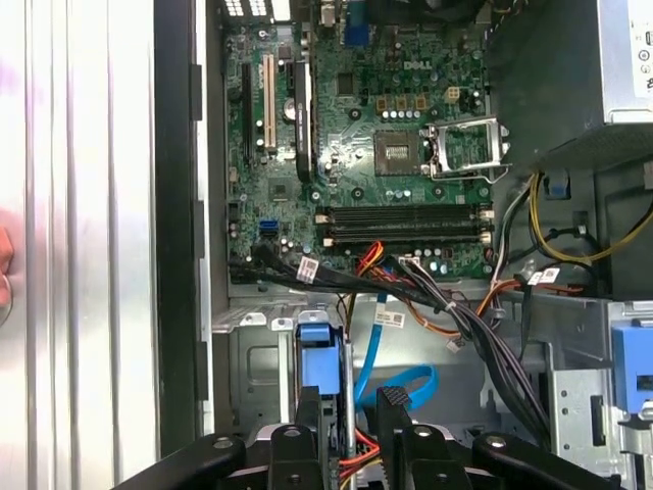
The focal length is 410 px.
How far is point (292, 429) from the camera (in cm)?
11.4
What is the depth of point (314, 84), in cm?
35.9
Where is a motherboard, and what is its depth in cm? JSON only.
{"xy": [330, 150], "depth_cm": 37.7}
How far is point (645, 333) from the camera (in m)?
0.221
